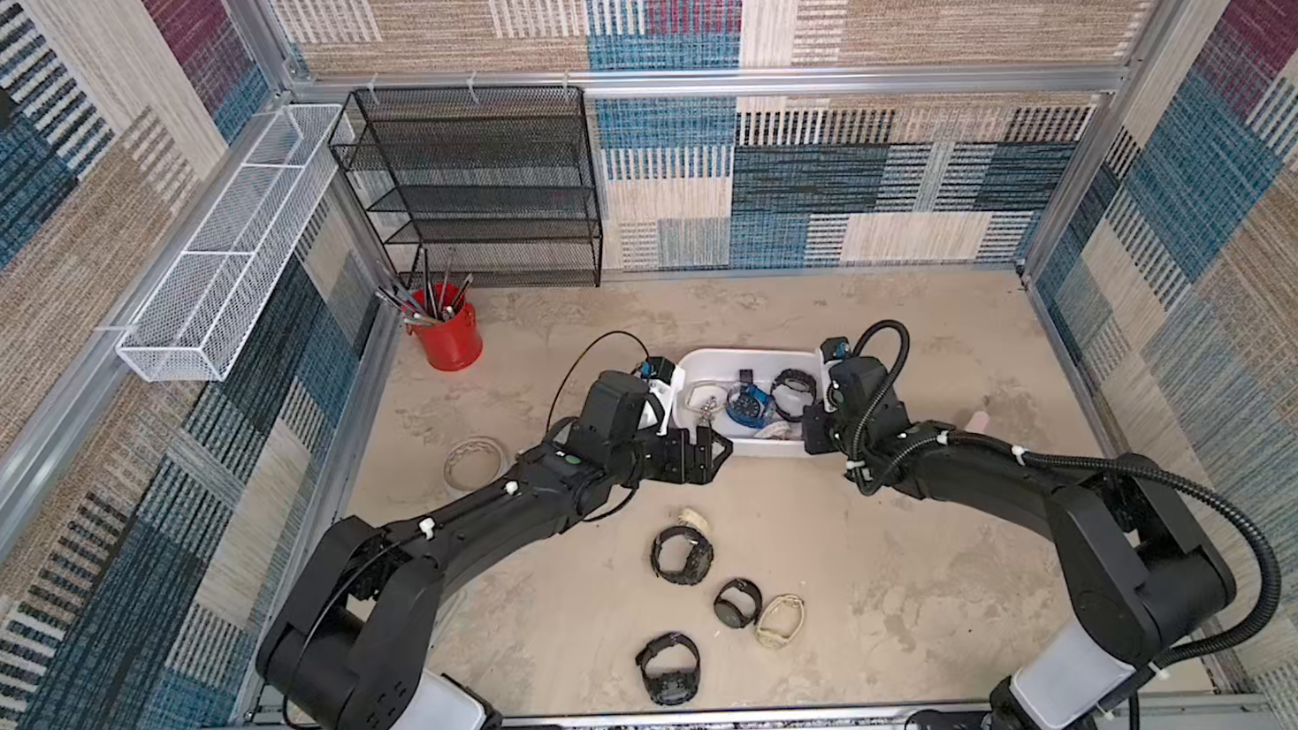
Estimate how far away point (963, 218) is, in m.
1.195
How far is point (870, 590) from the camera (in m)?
0.875
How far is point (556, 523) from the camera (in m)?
0.619
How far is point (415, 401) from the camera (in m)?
1.072
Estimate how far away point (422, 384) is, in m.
1.093
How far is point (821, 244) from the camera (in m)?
1.234
